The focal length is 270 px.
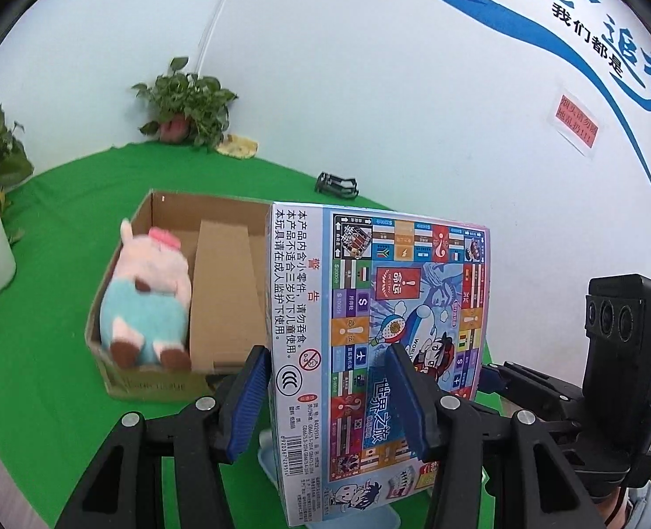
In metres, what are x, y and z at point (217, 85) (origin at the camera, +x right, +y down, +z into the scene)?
(-0.510, -0.852, 1.004)

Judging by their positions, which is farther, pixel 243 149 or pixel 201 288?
pixel 243 149

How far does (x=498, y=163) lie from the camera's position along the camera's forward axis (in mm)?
906

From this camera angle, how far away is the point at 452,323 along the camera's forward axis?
0.135 metres

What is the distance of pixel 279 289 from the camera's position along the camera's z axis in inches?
4.20

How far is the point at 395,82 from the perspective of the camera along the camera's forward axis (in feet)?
2.927

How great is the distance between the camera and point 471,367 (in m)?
0.141

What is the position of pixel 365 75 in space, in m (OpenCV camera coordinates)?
(0.163, -0.780, 0.906)

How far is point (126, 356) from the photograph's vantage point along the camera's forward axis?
0.190m

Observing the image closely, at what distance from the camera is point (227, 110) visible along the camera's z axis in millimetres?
1107

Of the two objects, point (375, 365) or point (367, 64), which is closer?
point (375, 365)

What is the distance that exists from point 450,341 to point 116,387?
330 mm

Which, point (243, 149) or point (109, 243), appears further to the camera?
point (243, 149)

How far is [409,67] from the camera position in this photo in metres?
0.841

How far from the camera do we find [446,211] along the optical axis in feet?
3.533

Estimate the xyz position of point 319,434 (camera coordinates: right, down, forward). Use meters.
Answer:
(-0.003, 0.079, 0.109)

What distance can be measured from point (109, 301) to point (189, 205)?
0.343 m

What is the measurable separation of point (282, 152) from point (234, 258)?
0.929 m

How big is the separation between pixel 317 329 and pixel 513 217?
1228 millimetres

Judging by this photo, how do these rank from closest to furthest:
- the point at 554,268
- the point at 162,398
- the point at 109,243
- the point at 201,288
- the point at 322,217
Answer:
the point at 322,217 → the point at 162,398 → the point at 201,288 → the point at 109,243 → the point at 554,268

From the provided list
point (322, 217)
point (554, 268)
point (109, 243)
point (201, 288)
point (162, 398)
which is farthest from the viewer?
point (554, 268)

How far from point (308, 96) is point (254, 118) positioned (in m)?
0.282

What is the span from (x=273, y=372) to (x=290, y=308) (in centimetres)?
2.8
